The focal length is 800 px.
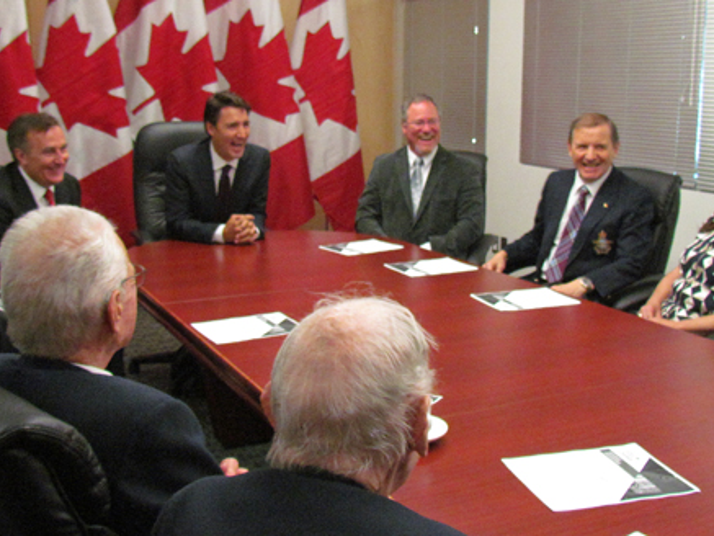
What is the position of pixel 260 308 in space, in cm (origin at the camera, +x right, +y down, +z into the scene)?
(-31, 13, 256)

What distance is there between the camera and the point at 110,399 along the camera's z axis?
1236mm

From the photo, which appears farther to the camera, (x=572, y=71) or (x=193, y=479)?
(x=572, y=71)

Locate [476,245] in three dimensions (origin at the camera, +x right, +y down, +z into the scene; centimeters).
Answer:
(58, -11, 392)

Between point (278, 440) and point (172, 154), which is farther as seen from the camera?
point (172, 154)

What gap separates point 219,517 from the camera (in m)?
0.88

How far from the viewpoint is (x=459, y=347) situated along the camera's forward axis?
216 cm

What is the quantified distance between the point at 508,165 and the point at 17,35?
3064 mm

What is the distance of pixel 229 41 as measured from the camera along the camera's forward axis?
17.5 feet

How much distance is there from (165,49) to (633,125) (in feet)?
9.39

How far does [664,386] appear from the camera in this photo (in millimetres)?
1847

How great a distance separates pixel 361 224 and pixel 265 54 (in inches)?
66.1

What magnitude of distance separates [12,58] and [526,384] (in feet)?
12.6

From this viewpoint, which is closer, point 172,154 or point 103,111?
point 172,154

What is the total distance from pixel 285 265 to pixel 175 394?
37.7 inches

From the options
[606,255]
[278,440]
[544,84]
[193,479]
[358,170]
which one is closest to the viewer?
[278,440]

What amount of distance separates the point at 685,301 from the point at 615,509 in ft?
6.19

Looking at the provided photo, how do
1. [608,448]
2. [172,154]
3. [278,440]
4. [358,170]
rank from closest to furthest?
1. [278,440]
2. [608,448]
3. [172,154]
4. [358,170]

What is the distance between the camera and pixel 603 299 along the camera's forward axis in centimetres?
328

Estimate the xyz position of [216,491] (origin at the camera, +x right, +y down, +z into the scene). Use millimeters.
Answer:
(-161, 255, 914)

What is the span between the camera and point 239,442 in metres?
3.20

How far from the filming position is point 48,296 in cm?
139

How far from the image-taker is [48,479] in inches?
39.8
